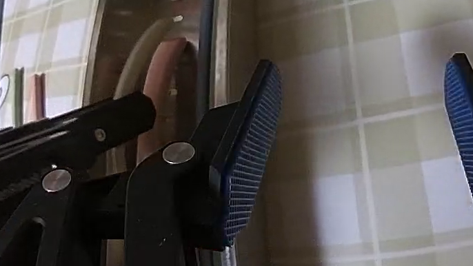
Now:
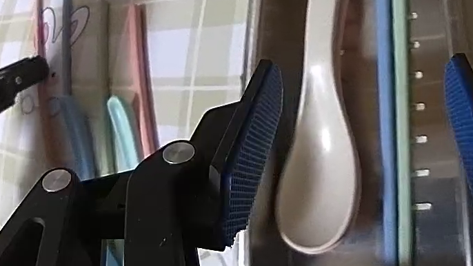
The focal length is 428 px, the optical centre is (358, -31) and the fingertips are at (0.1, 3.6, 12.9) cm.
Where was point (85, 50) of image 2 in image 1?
[7, 115]
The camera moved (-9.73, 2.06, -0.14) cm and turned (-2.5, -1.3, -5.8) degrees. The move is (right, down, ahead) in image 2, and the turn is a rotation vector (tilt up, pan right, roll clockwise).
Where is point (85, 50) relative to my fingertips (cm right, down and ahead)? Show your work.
Same point in image 1: (7, 115)
Lens distortion: too large to triangulate
Depth by eye ≈ 26.2 cm
Right of the camera ≈ -19.9 cm
Down from the camera ≈ 5.9 cm
From the fingertips = (right, down, depth) - fingertips = (-19.9, 5.9, 26.2) - (0.1, 3.6, 12.9) = (-20.0, 2.3, 13.3) cm
Is that point where the fingertips would close? no
